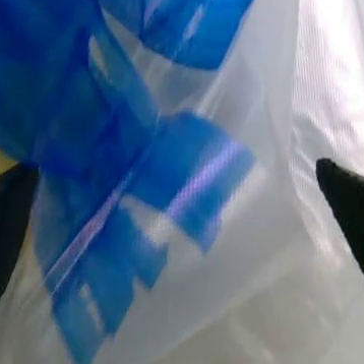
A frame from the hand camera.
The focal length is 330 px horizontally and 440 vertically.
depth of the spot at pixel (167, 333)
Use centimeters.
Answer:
18.8
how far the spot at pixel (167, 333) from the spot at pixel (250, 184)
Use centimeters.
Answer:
7.8
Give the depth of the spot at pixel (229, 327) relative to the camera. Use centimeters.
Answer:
18.9
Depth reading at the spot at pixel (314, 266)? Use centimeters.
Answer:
18.0
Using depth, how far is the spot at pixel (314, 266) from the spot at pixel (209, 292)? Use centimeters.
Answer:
5.5
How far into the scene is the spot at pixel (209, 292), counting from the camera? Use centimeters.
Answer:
18.7
